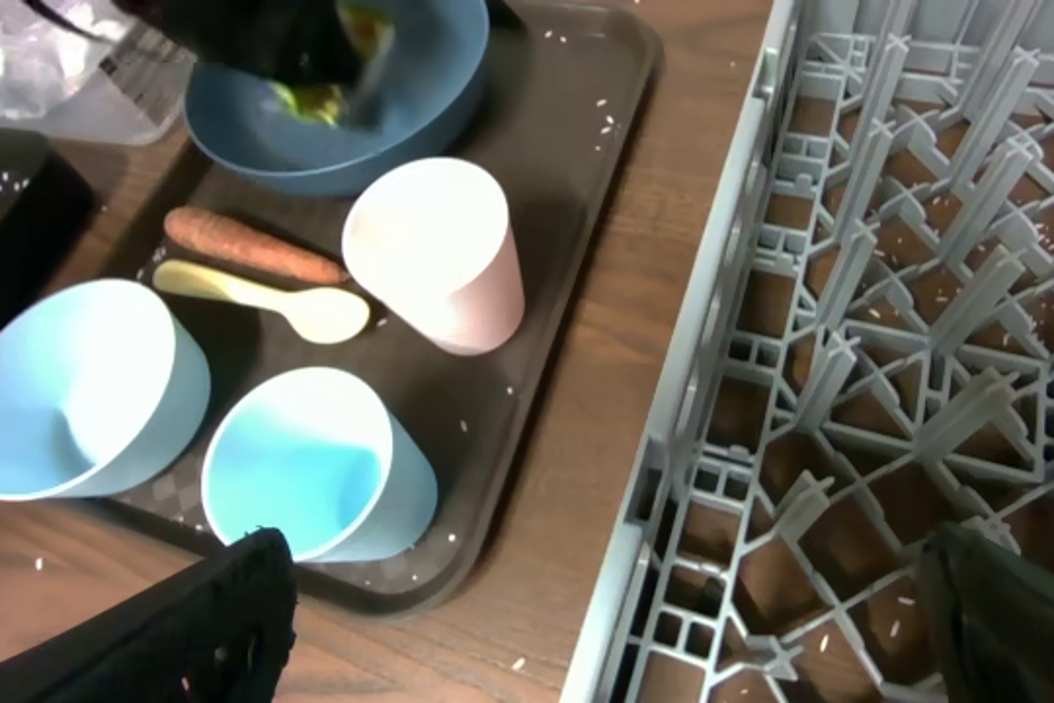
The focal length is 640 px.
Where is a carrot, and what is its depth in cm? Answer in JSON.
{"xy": [219, 237], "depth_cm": 37.7}
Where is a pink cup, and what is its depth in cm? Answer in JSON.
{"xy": [428, 231], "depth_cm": 31.9}
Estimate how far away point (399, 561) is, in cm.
30.4
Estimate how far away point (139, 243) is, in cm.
41.0
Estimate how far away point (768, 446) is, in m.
0.295
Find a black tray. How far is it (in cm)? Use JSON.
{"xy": [535, 135], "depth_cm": 41.0}
